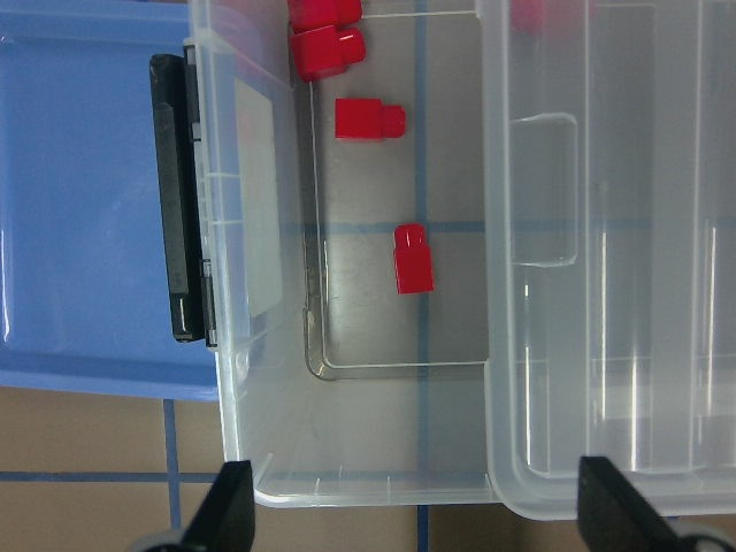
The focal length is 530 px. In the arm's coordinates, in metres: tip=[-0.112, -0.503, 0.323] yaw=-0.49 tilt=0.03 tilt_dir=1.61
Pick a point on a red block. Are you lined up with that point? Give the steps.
Red block: at (412, 253)
Where the gripper would land: (392, 309)
Error right in the image ≈ 0.017 m
Error up in the image ≈ 0.052 m
Image right, in the arm's axes = (cos(yaw), sin(yaw)) = (cos(-0.49), sin(-0.49)) = (0.882, -0.471)
Image up, in the arm's axes = (-sin(yaw), cos(yaw)) = (0.471, 0.882)
Move = error right × image right + error up × image up = 0.017 × (0.882, -0.471) + 0.052 × (0.471, 0.882) = (0.039, 0.038) m
Goal = tip + move = (-0.112, -0.503) + (0.039, 0.038) = (-0.073, -0.465) m
Distance to move = √(0.039² + 0.038²) = 0.054 m
Lined up (within 0.02 m)? 0.054 ≥ 0.02, so no
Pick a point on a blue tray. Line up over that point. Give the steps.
Blue tray: at (85, 324)
Where the gripper would land: (392, 309)
Error right in the image ≈ -0.283 m
Error up in the image ≈ -0.009 m
Image right, in the arm's axes = (cos(yaw), sin(yaw)) = (cos(-0.49), sin(-0.49)) = (0.882, -0.471)
Image up, in the arm's axes = (-sin(yaw), cos(yaw)) = (0.471, 0.882)
Move = error right × image right + error up × image up = -0.283 × (0.882, -0.471) + (-0.009) × (0.471, 0.882) = (-0.254, 0.125) m
Goal = tip + move = (-0.112, -0.503) + (-0.254, 0.125) = (-0.366, -0.378) m
Distance to move = √((-0.254)² + 0.125²) = 0.283 m
Lined up before moving (within 0.02 m)? 0.283 ≥ 0.02, so no
